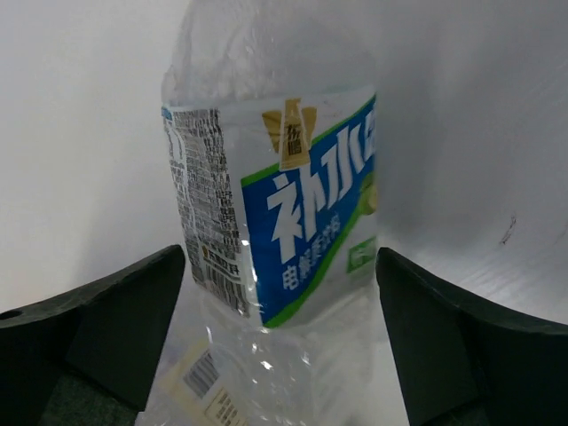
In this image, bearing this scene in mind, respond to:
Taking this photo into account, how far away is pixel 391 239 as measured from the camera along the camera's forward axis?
0.158 meters

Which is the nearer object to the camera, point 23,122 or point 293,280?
point 293,280

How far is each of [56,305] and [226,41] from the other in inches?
4.76

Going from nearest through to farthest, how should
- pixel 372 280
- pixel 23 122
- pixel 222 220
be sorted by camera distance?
pixel 222 220
pixel 372 280
pixel 23 122

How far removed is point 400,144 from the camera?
141 mm

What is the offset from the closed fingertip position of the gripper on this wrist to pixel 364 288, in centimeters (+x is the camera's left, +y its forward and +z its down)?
(-3.9, 0.9, 1.7)

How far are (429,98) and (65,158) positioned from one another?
8.92 inches

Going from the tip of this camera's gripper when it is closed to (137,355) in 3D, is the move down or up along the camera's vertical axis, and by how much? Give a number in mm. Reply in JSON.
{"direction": "down", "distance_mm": 25}

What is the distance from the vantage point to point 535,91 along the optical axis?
116 mm

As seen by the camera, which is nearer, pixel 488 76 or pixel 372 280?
pixel 488 76

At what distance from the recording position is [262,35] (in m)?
0.143

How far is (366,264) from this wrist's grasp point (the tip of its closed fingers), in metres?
0.039

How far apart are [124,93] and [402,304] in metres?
0.175

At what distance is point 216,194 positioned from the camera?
11.6 cm

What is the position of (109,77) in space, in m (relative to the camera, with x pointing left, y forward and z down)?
(0.099, 0.187, -0.072)

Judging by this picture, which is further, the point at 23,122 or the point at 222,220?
the point at 23,122

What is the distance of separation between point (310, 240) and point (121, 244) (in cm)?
17.0

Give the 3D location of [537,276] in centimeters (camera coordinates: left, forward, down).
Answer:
(-9.8, 13.8, 2.6)

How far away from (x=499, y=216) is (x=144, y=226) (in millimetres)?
196

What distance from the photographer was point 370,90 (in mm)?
132

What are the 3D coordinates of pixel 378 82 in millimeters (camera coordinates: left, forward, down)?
(-34, 135, -50)

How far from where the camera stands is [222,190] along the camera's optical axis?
114 mm

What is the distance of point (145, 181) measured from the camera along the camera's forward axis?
20.7 centimetres

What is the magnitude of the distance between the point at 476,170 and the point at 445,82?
3.5 centimetres

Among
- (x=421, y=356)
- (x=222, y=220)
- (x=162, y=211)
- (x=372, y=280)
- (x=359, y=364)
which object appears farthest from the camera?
(x=162, y=211)

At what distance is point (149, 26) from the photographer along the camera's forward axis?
165 mm

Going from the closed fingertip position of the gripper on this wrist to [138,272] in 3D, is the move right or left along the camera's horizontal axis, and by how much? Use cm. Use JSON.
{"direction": "left", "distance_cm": 4.2}
